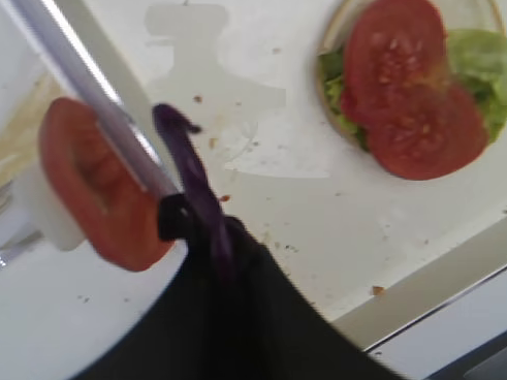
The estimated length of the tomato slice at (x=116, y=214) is 0.084 m.
